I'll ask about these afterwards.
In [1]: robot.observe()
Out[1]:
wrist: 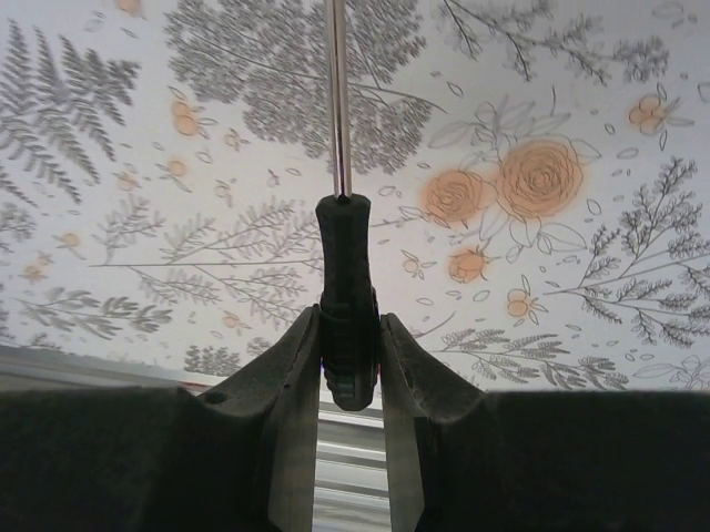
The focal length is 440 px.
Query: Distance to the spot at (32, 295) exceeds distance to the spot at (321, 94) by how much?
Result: 7.7 cm.
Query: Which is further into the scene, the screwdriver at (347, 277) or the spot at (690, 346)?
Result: The spot at (690, 346).
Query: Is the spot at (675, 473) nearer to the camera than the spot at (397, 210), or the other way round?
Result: The spot at (675, 473).
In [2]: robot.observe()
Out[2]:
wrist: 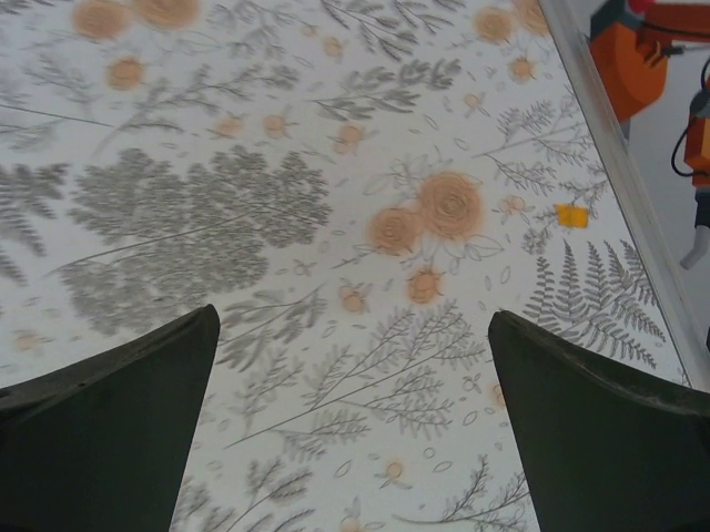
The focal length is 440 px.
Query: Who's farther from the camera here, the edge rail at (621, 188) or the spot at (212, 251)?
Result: The edge rail at (621, 188).
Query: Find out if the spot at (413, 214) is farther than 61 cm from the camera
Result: Nope.
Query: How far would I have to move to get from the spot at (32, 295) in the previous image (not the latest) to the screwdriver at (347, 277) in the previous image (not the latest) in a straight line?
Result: 26.3 cm.
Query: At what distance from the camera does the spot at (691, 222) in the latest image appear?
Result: 32.9 cm.
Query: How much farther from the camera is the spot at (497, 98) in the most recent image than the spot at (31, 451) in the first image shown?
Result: 26.9 cm.
